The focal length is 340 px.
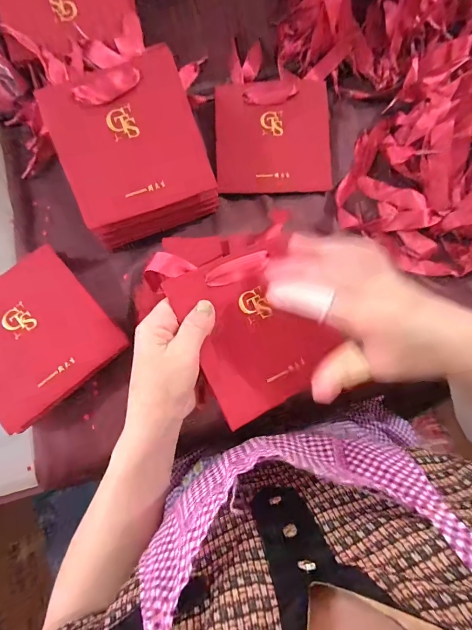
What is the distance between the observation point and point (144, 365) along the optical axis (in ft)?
0.869

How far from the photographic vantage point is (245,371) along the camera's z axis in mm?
297

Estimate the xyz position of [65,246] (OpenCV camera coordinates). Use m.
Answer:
(-0.207, -0.083, 0.410)

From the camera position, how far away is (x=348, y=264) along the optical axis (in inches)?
10.28

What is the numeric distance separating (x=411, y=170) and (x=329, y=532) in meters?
0.388

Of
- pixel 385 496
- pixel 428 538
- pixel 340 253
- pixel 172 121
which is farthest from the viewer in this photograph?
pixel 172 121

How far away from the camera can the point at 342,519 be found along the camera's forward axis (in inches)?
8.88

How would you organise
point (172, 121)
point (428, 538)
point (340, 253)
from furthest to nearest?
point (172, 121) > point (340, 253) > point (428, 538)

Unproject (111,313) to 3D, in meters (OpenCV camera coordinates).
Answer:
(-0.139, -0.001, 0.377)

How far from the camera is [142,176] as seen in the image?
0.347 m

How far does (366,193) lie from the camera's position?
403 millimetres

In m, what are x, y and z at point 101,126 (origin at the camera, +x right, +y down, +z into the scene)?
(-0.133, -0.186, 0.334)

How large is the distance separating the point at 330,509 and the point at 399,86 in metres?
0.493

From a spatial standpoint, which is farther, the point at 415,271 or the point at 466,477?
the point at 415,271

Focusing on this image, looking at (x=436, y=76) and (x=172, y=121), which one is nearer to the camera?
(x=172, y=121)

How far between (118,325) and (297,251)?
21.2 centimetres

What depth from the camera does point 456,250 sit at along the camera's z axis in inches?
15.97

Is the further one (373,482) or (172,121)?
(172,121)

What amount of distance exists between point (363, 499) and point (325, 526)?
0.034m

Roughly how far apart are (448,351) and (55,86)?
0.418 m

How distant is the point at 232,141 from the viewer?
0.417 metres

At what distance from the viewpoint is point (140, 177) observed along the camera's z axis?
1.139ft

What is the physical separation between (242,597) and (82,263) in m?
0.360
